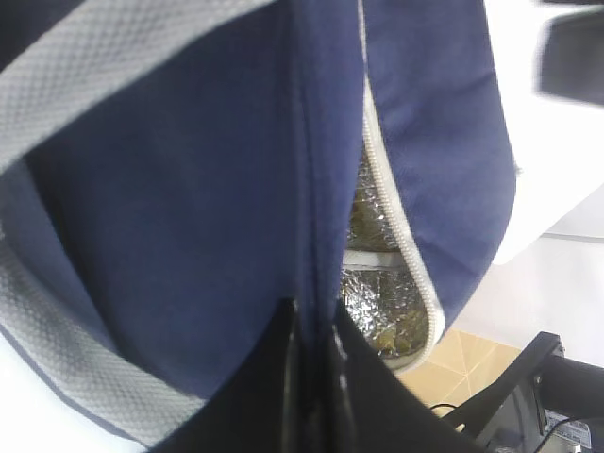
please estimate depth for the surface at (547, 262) roughly 1.086m
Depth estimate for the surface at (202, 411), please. roughly 0.071m
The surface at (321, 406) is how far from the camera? roughly 0.095m
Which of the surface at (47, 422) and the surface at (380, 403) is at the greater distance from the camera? the surface at (47, 422)
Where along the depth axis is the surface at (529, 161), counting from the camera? roughly 0.538m
